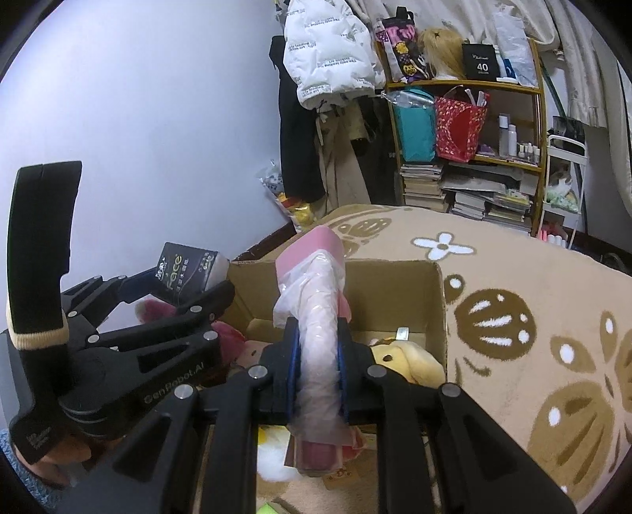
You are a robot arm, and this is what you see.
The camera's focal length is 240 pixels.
So how far away from us is the cardboard box seen at (395, 285) in this picture? Report lengths in inches.
=> 8.6
Which sits in front relative to the camera, the point at (207, 240) or the plastic-wrapped pink roll seen at (316, 316)?
=> plastic-wrapped pink roll seen at (316, 316)
Roughly how much farther back than the point at (462, 400) is the point at (305, 218)? Report lengths in inches.
=> 46.2
Tell me the distance between the plastic-wrapped pink roll seen at (316, 316) and the cardboard box seen at (395, 285). Report lengths in inches.
=> 5.2
